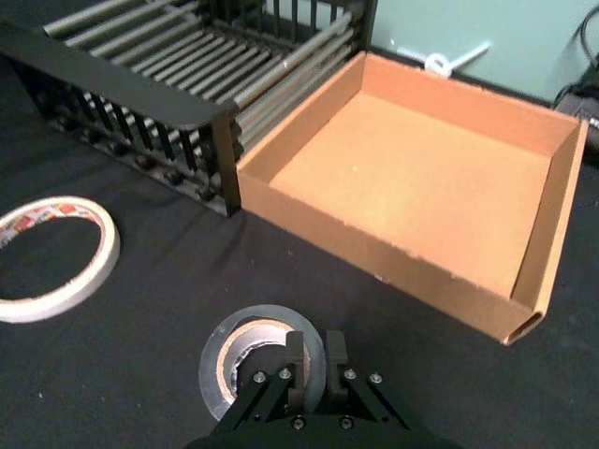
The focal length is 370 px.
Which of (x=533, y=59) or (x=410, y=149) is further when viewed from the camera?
(x=533, y=59)

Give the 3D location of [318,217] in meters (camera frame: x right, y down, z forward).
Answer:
(0.011, -0.008, 0.232)

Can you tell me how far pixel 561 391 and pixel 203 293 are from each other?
0.210 meters

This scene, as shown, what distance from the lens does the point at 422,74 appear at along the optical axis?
1.104ft

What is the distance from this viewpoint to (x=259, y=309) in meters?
0.195

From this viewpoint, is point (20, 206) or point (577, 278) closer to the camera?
point (577, 278)

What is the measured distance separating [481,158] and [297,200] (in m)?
0.186

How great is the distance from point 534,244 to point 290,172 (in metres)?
0.184

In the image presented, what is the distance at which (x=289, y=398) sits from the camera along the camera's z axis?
14.7cm

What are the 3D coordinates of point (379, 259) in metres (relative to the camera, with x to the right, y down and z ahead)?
(0.048, 0.018, 0.227)

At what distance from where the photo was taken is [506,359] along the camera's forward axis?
208 millimetres

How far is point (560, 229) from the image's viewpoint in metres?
0.219

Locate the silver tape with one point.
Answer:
(243, 353)

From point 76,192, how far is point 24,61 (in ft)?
0.308

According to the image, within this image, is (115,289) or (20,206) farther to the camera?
(20,206)

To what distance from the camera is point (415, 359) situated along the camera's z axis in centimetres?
20.7

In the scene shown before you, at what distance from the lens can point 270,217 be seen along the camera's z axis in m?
0.265

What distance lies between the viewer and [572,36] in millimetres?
333
